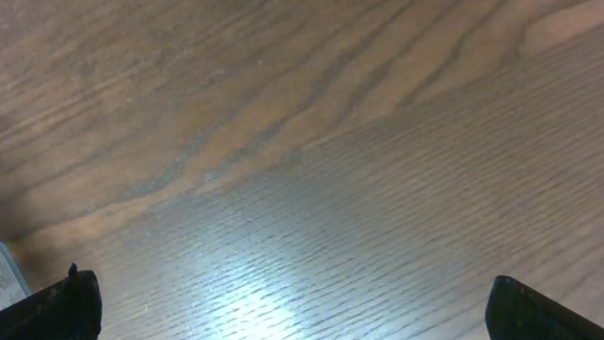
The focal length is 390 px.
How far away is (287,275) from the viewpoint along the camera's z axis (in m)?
0.261

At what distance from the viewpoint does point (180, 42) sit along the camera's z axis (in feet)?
0.781

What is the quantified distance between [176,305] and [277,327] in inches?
2.76

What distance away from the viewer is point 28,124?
245 millimetres

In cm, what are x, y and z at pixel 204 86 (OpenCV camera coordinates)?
(-6.1, -5.2, 24.2)

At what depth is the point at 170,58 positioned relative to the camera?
24.0 cm

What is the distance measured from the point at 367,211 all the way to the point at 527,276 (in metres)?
0.116

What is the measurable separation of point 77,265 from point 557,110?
1.074 feet

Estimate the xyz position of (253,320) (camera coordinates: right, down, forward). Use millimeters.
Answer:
(-33, 102, 266)

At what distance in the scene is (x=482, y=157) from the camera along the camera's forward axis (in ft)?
0.818

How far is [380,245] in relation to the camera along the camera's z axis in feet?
0.846

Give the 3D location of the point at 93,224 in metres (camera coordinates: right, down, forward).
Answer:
(-0.138, 0.036, 0.256)

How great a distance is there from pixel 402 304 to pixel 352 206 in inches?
2.96

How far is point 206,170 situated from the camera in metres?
0.250

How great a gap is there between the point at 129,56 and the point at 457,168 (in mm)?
218

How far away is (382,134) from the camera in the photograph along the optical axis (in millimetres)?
247

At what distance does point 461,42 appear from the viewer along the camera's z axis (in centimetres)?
23.8

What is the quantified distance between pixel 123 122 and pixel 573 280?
31.1cm
